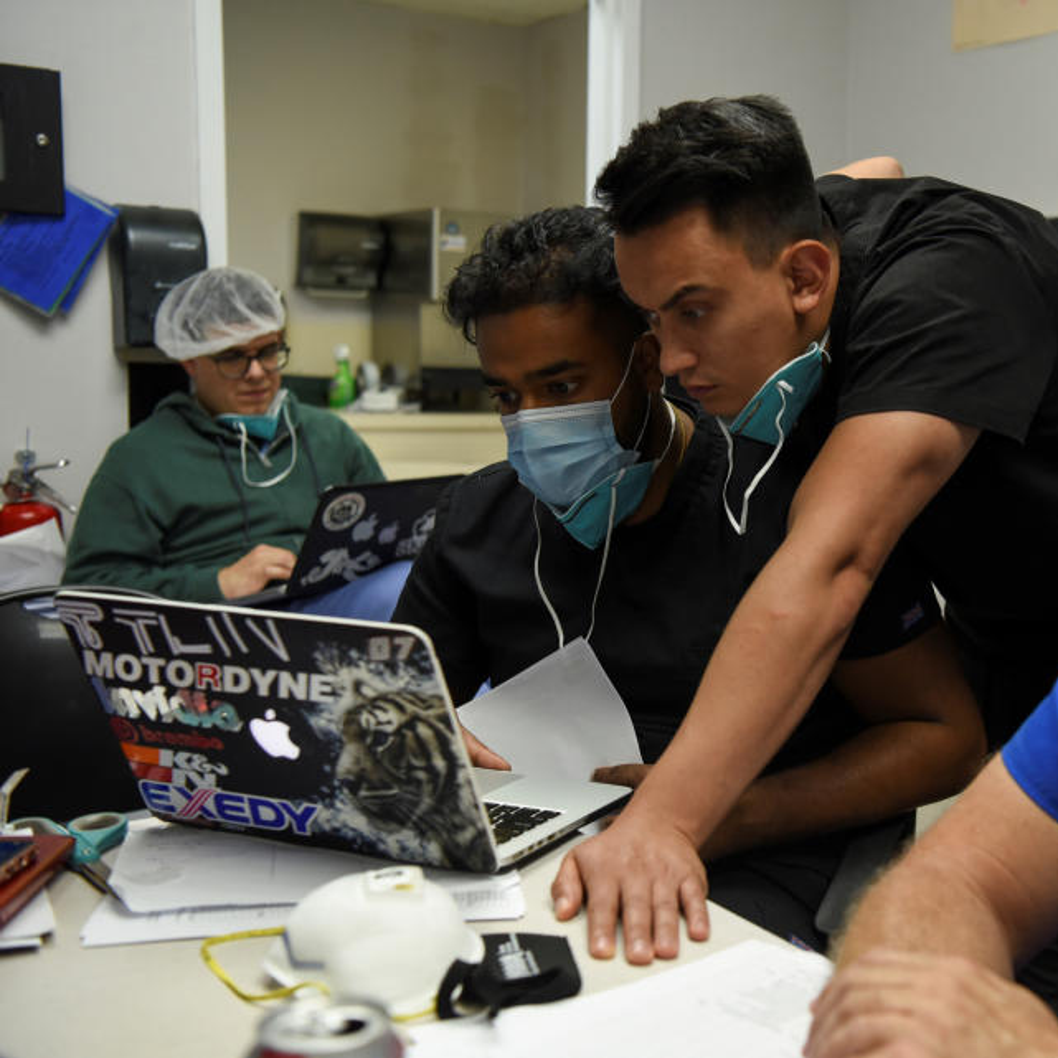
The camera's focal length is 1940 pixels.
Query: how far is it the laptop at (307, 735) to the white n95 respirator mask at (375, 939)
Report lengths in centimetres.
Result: roughly 18 cm
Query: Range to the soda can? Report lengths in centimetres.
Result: roughly 91 cm
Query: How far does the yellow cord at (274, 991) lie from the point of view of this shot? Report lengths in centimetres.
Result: roughly 110 cm
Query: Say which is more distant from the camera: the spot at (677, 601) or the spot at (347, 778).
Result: the spot at (677, 601)
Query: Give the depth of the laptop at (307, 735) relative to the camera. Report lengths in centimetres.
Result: roughly 120 cm
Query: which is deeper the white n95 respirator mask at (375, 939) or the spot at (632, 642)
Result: the spot at (632, 642)
